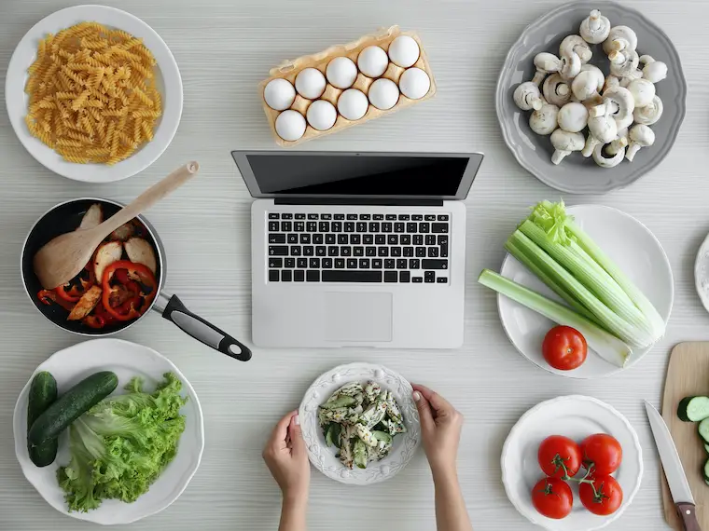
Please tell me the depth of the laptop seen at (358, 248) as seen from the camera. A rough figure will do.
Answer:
1.3 meters
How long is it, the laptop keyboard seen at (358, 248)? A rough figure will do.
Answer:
0.3 meters
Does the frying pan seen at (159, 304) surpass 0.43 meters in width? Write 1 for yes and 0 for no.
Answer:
0
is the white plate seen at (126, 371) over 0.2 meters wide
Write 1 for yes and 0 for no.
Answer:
1
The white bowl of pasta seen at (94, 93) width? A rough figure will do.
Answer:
0.3 meters
